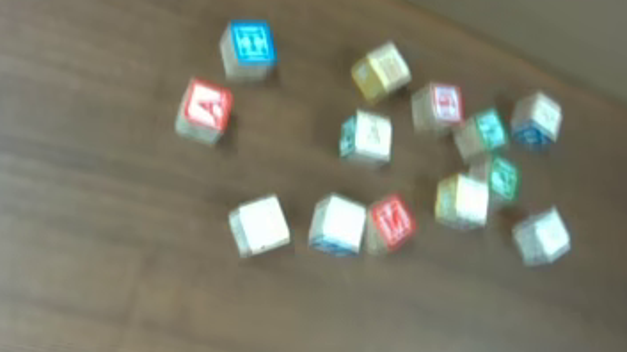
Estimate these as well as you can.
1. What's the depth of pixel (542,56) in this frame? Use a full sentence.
The z-distance from the camera to pixel (542,56) is 57.8 centimeters.
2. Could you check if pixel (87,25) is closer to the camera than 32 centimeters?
no
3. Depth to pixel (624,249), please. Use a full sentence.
In this image, the depth of pixel (624,249) is roughly 56.5 centimeters.
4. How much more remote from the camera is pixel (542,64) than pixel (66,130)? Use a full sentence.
The difference in camera distance, pixel (542,64) minus pixel (66,130), is 19.7 centimeters.
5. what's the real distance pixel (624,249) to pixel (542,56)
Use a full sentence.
The straight-line distance between pixel (624,249) and pixel (542,56) is 20.5 centimeters.
